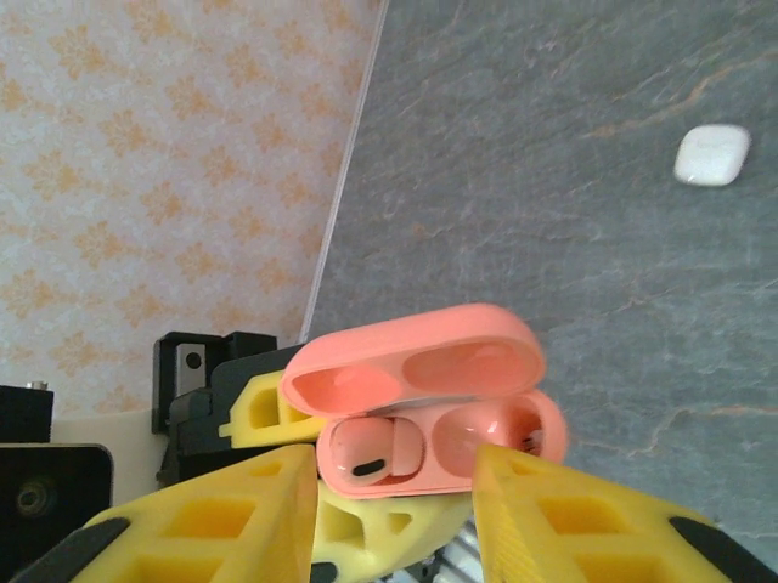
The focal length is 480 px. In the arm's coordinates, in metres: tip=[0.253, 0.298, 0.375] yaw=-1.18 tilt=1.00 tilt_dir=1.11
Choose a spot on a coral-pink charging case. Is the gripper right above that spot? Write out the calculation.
Coral-pink charging case: at (426, 402)
Where the gripper would land: (448, 458)
Offset right in the picture ≈ -0.004 m
Offset up in the picture ≈ 0.011 m
Picture right, in the arm's axes = (cos(yaw), sin(yaw)) = (cos(-1.18), sin(-1.18)) = (0.381, -0.925)
Picture up, in the arm's axes = (-sin(yaw), cos(yaw)) = (0.925, 0.381)
Move = offset right · picture right + offset up · picture up = -0.004 · (0.381, -0.925) + 0.011 · (0.925, 0.381) = (0.009, 0.008) m
New position = tip + move = (0.253, 0.298) + (0.009, 0.008) = (0.262, 0.306) m
Distance to move = √(0.009² + 0.008²) = 0.012 m
Lined up (within 0.02 m)? 0.012 < 0.02, so yes
